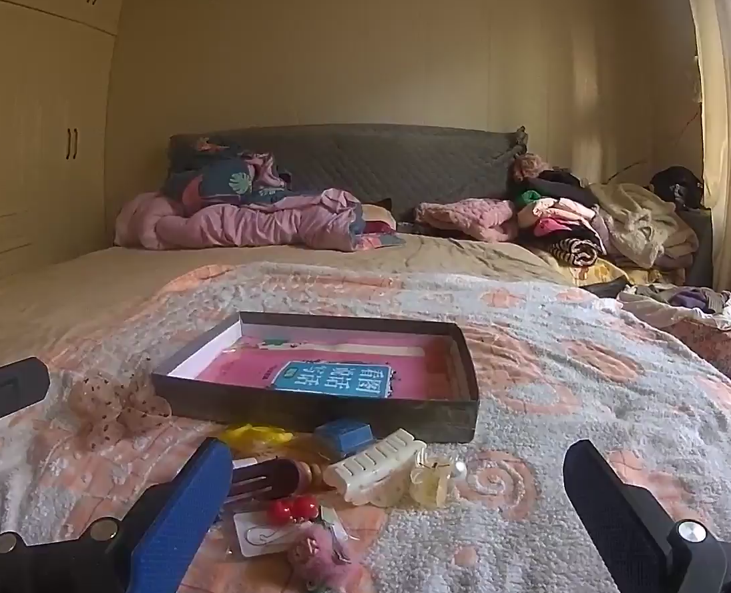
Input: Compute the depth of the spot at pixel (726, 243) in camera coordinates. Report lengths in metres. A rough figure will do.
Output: approx. 1.27 metres
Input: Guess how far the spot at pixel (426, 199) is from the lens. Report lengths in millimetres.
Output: approx. 2206 millimetres
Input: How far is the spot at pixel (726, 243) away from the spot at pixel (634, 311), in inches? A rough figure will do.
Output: approx. 26 inches
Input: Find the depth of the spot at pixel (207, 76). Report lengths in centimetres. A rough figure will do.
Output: approx. 240 centimetres
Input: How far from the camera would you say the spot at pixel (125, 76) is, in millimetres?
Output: approx. 2426 millimetres
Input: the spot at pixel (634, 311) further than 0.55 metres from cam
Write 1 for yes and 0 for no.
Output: 1
